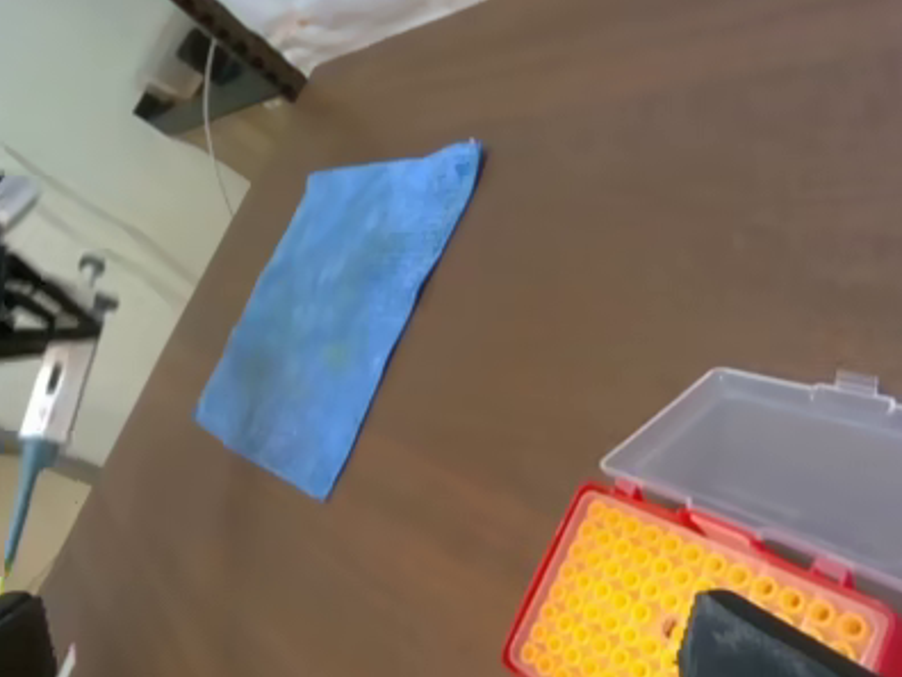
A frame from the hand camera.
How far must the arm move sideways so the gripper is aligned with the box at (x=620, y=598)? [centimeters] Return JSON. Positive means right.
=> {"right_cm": 9.3}
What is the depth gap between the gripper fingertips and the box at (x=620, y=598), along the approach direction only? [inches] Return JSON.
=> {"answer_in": 5.2}
